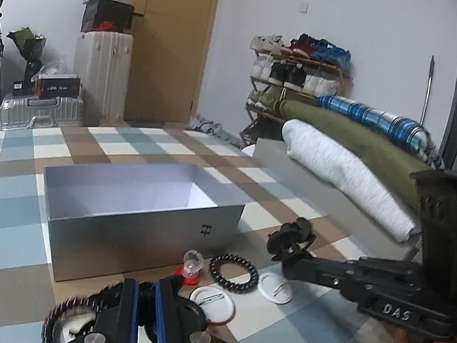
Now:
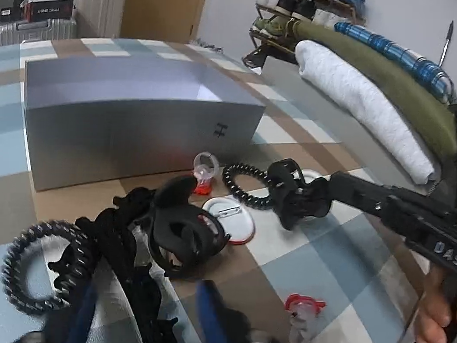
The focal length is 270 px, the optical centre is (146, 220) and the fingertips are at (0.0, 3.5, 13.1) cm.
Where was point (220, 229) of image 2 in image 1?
[202, 315]
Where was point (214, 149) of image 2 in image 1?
[202, 245]
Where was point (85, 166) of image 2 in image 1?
[96, 263]
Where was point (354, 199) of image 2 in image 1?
[317, 278]
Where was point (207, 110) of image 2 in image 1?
[195, 215]
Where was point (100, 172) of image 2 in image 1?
[107, 267]
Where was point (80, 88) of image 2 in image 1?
[92, 194]
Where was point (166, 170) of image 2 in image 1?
[162, 264]
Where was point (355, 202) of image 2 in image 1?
[318, 281]
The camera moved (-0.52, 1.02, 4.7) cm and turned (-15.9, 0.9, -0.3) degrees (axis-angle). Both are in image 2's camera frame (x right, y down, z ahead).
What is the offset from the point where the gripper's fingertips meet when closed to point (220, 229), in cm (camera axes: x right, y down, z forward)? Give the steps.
Match in image 1: (202, 315)
Lens distortion: too large to triangulate
Depth ≈ 14.9 cm
Right of the camera = (x − centre x) × depth ÷ focal length = (220 − 146) × 14.9 ÷ 270 = 4.1 cm
Down from the camera = (y − centre y) × depth ÷ focal length = (229 − 220) × 14.9 ÷ 270 = 0.5 cm
From the fingertips = (right, down, depth) − fingertips = (4.1, 0.5, 14.9) − (0.0, 3.5, 13.1) = (4.1, -3.0, 1.8) cm
Between the fingers? no
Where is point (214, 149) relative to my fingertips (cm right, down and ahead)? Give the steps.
Match in image 1: (202, 245)
Lens distortion: too large to triangulate
Depth ≈ 20.8 cm
Right of the camera ≈ 5.6 cm
Down from the camera ≈ -5.7 cm
From the fingertips = (right, down, depth) − fingertips = (5.6, -5.7, 20.8) − (0.0, 3.5, 13.1) = (5.6, -9.2, 7.7) cm
Between the fingers? no
